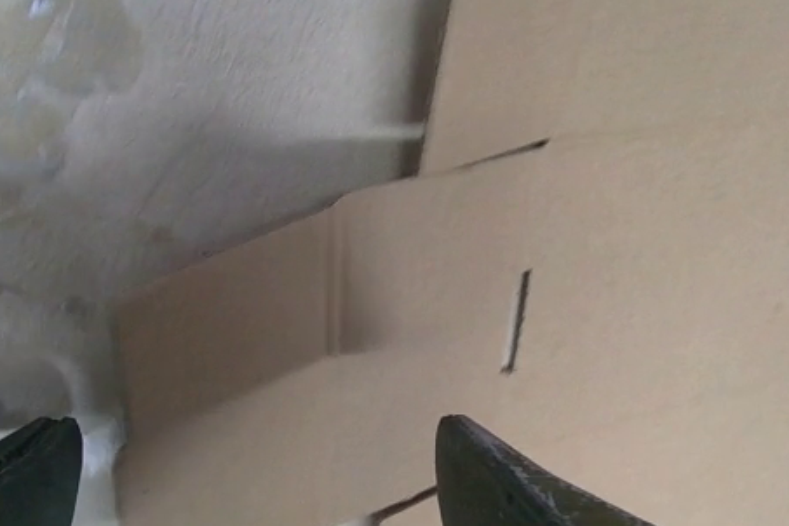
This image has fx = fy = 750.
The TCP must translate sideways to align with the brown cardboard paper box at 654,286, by 10.5 centimetres right.
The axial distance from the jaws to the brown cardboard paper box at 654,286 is 5.8 centimetres.
